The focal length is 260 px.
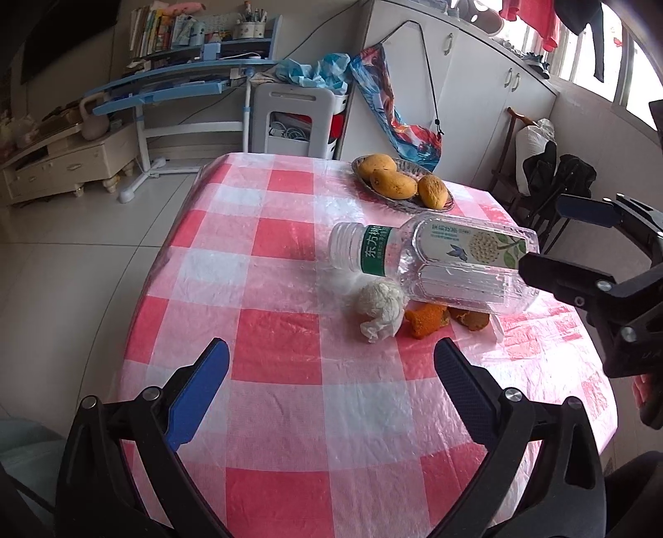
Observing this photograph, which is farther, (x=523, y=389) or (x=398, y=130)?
(x=398, y=130)

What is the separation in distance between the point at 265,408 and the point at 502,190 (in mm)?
1538

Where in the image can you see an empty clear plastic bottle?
(431, 264)

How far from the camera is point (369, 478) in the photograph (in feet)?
0.343

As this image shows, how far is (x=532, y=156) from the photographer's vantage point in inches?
31.50

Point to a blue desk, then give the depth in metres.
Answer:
[174, 87], 0.553 metres

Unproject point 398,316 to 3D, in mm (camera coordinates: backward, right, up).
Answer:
(-169, 47, -33)

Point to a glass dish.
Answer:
(405,202)

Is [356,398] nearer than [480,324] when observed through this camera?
Yes

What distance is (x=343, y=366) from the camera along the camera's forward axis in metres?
0.154

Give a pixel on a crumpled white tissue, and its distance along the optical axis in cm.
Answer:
(382, 308), 16.8 cm

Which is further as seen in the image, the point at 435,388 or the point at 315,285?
the point at 315,285

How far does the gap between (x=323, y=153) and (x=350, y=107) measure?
0.247m

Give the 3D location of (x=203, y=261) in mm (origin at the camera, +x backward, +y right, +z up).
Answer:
(-191, -103, 6)

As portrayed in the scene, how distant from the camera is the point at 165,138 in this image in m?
1.092

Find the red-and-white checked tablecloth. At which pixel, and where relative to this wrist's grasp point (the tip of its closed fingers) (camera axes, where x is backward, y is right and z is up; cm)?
[282, 330], offset (-3.5, -3.1, -0.6)

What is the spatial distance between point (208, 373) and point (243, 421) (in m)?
0.052

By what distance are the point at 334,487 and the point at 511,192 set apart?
1416 millimetres

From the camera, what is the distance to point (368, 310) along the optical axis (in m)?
0.172

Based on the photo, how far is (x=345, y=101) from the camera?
0.914 metres

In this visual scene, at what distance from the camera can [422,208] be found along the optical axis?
0.294 metres

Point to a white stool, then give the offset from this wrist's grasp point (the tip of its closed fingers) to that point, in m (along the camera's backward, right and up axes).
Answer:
(298, 121), offset (-0.815, -0.133, 0.662)

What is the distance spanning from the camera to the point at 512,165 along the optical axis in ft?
3.493
